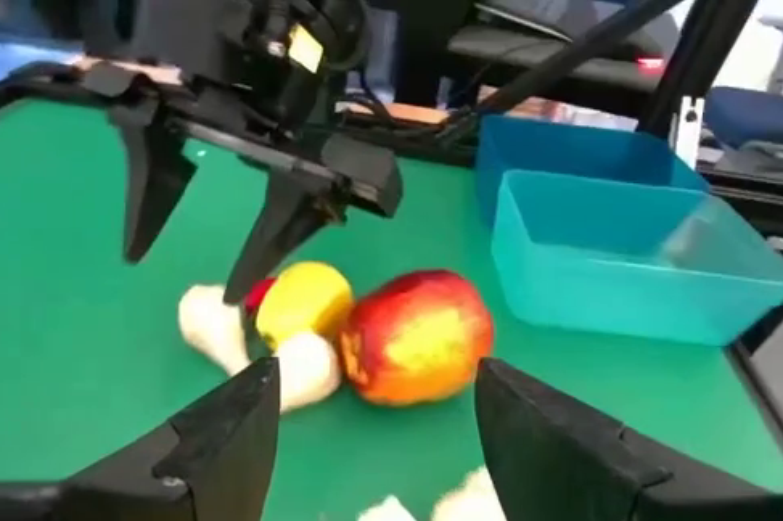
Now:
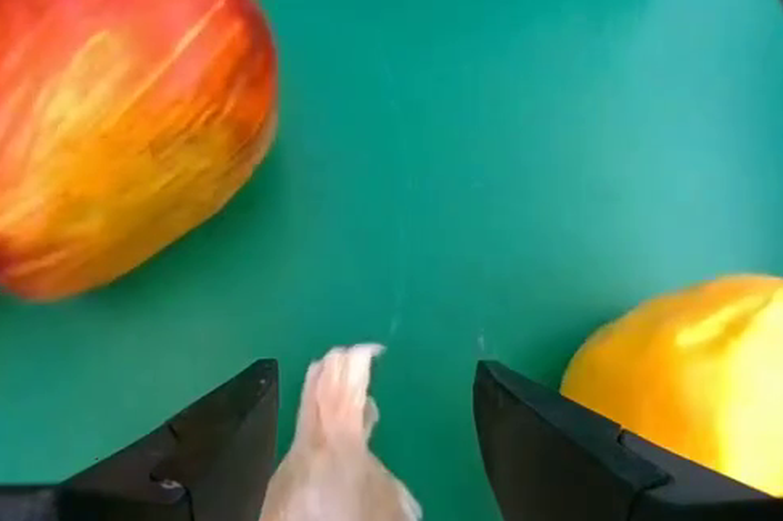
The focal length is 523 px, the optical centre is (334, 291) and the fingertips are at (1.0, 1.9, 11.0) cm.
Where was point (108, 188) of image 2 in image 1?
[429, 354]
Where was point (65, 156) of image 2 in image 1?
[423, 338]
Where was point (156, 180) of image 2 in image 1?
[444, 359]
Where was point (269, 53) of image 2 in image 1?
[491, 337]
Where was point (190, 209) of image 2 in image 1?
[443, 381]
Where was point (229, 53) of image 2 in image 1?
[481, 330]
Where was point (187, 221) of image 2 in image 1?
[438, 387]
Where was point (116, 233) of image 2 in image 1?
[421, 374]
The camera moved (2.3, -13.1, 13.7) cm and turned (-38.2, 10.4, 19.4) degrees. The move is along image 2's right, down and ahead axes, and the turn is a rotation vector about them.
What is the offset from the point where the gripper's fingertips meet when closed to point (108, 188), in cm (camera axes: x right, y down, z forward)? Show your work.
Match in image 1: (429, 354)
Lens distortion: small
Without the rotation = (429, 354) rotated by (38.2, -10.4, -19.4) degrees = (290, -45)
Parallax in y = -45 - 188 = -233 px
Pixels from centre = -45 - 291 = -336 px
Depth = (focal length * move down - pixels from centre * move ahead) / parallax = (523 * (-13.1) - (-336) * 13.7) / (-233) = (-6851.3 - (-4603.2)) / (-233) = -2248.1 / (-233) = 9.6 cm
Right of the camera = (x - centre x) * depth / focal length = (108 - 334) * 9.6 / 523 = -4.1 cm
Down from the camera = (y - centre y) * depth / focal length = (188 - 291) * 9.6 / 523 = -1.9 cm
Offset = (right, down, depth) - fingertips = (-4.1, -1.9, 9.6) - (1.0, 1.9, 11.0) = (-5.1, -3.8, -1.4) cm
If I closed now, would that point be between the fingertips? no
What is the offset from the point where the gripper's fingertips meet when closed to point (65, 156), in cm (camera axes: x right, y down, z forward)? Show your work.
Match in image 1: (423, 338)
Lens distortion: small
Without the rotation = (423, 338) rotated by (38.2, -10.4, -19.4) degrees = (277, -64)
Parallax in y = -64 - 156 = -220 px
Pixels from centre = -64 - 291 = -355 px
Depth = (focal length * move down - pixels from centre * move ahead) / parallax = (523 * (-13.1) - (-355) * 13.7) / (-220) = (-6851.3 - (-4863.5)) / (-220) = -1987.8 / (-220) = 9.0 cm
Right of the camera = (x - centre x) * depth / focal length = (65 - 334) * 9.0 / 523 = -4.6 cm
Down from the camera = (y - centre y) * depth / focal length = (156 - 291) * 9.0 / 523 = -2.3 cm
Offset = (right, down, depth) - fingertips = (-4.6, -2.3, 9.0) - (1.0, 1.9, 11.0) = (-5.6, -4.2, -2.0) cm
If I closed now, would that point be between the fingertips? no
